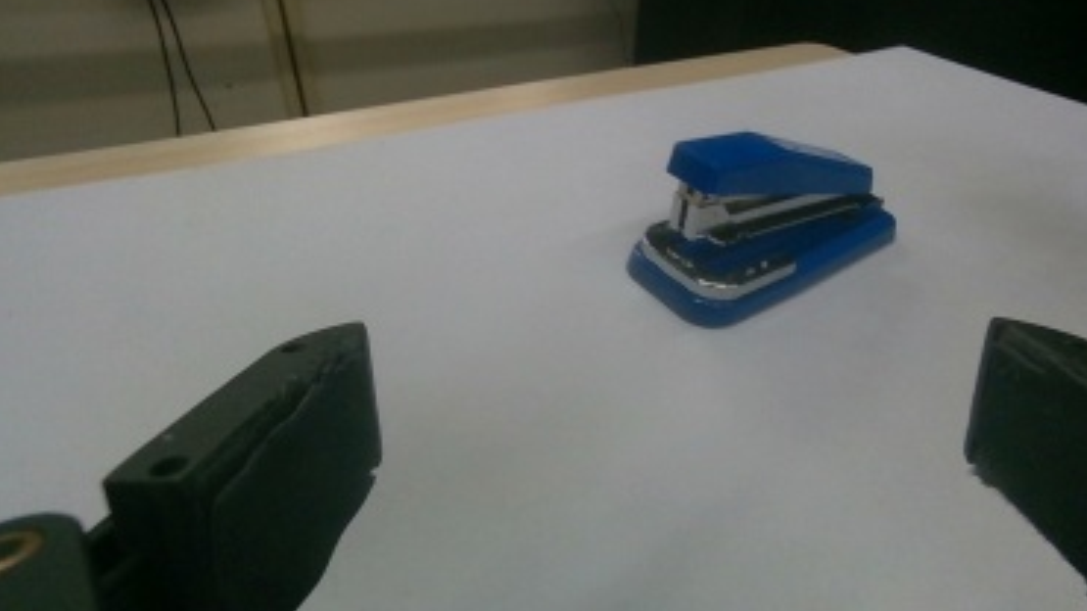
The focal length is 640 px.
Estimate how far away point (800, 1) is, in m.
1.078
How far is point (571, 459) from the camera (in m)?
0.193
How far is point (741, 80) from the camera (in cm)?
48.7
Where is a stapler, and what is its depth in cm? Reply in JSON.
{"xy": [765, 224], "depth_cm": 26.1}
